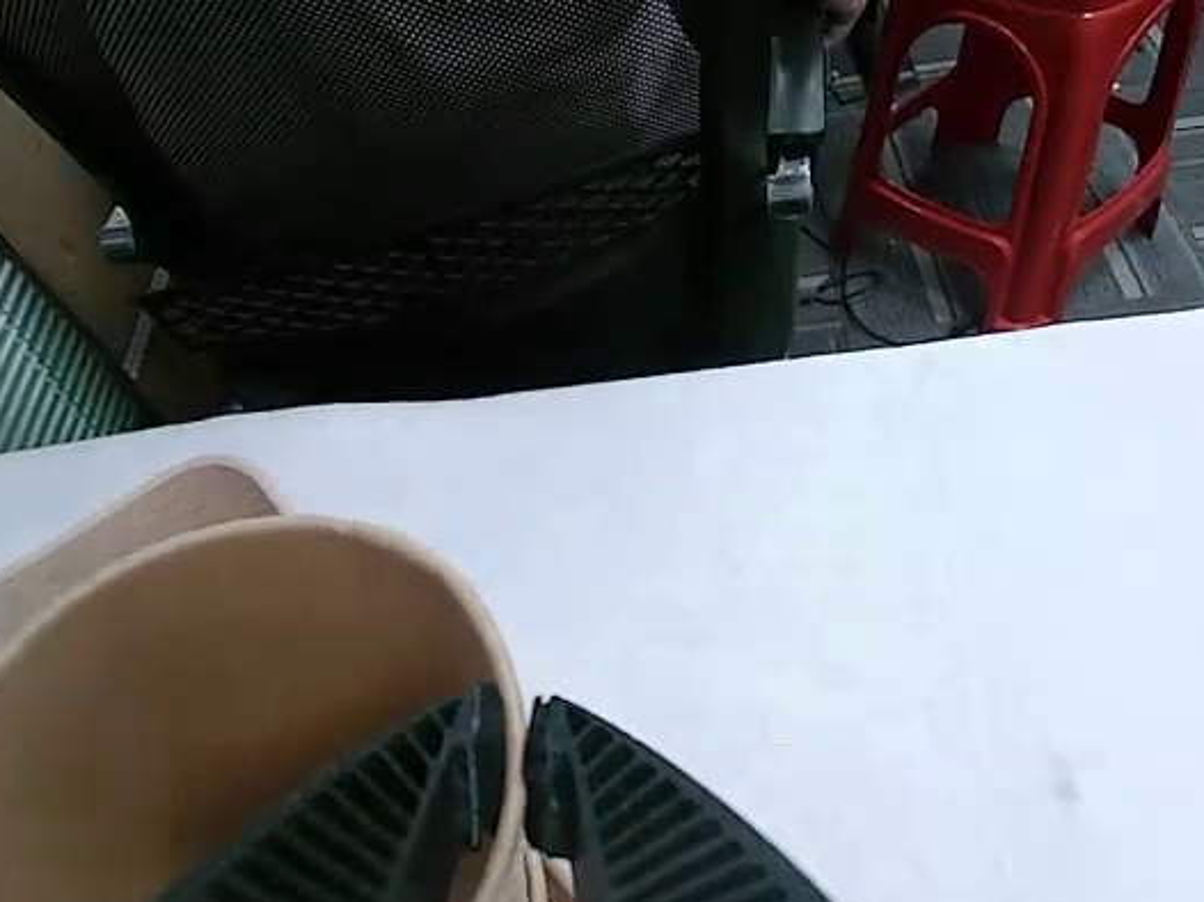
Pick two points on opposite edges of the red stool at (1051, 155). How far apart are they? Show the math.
Actual span ≈ 39.3 cm
Endpoints: (865, 113), (1166, 182)
Span in the image = √((1166 - 865)² + (182 - 113)²) = 309 px
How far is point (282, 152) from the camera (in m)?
0.60
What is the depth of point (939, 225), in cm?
123.7
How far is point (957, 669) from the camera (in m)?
0.34
